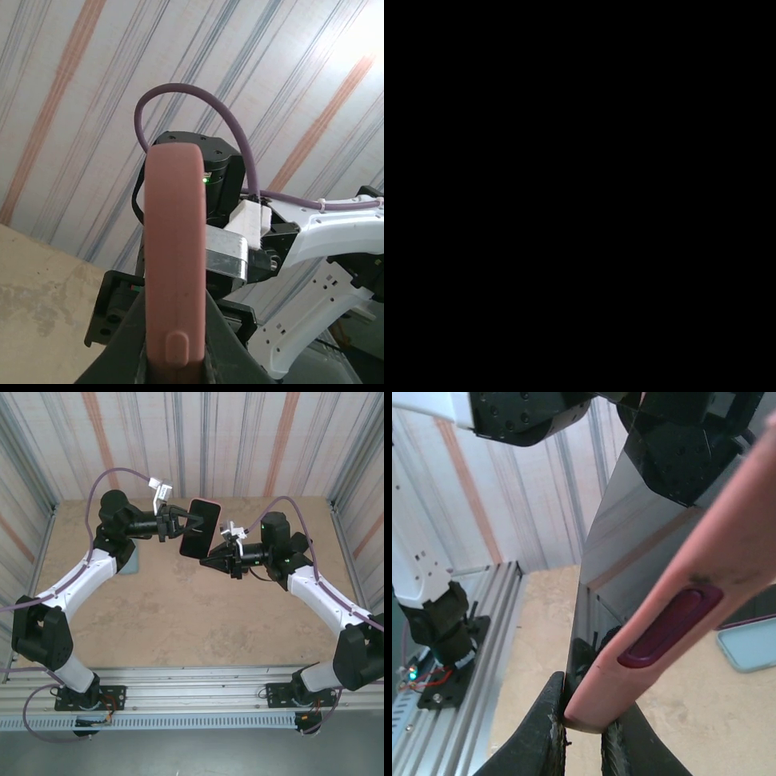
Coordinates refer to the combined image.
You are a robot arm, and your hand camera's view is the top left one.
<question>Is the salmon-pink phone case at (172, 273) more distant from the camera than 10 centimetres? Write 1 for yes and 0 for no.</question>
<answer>0</answer>
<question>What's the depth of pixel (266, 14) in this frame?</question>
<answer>~61.3 centimetres</answer>
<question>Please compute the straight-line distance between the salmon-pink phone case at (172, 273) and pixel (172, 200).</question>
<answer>~1.3 centimetres</answer>
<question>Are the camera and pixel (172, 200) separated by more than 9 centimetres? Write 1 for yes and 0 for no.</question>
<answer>0</answer>
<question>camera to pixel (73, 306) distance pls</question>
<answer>~56.5 centimetres</answer>
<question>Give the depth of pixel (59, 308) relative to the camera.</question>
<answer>~54.3 centimetres</answer>
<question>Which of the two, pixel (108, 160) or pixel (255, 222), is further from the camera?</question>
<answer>Pixel (108, 160)</answer>
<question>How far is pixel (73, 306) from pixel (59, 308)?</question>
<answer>~2.8 centimetres</answer>
